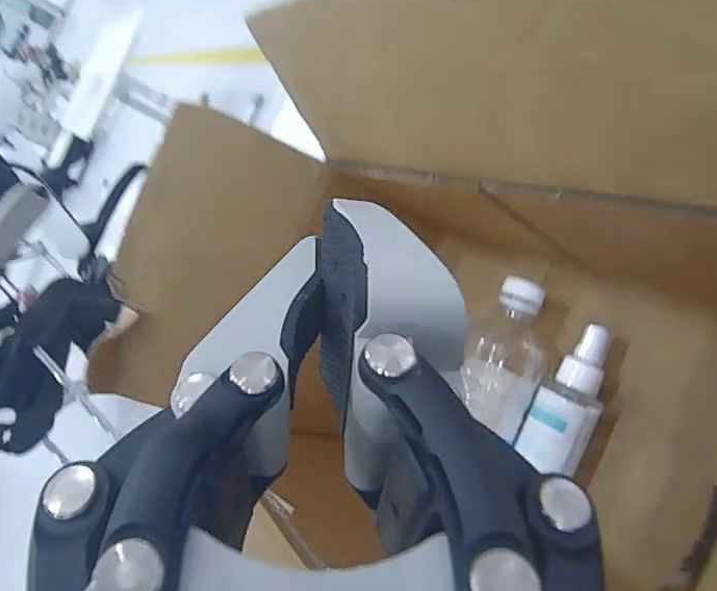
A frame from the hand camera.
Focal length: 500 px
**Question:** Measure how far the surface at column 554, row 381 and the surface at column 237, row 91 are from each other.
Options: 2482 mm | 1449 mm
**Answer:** 2482 mm

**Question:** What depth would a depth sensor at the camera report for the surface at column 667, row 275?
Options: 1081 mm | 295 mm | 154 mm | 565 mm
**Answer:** 295 mm

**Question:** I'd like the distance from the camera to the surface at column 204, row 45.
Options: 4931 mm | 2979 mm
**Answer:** 2979 mm

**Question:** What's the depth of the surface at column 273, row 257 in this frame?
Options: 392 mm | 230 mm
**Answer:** 392 mm

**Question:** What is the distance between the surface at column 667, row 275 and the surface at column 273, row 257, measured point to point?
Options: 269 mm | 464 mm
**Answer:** 269 mm

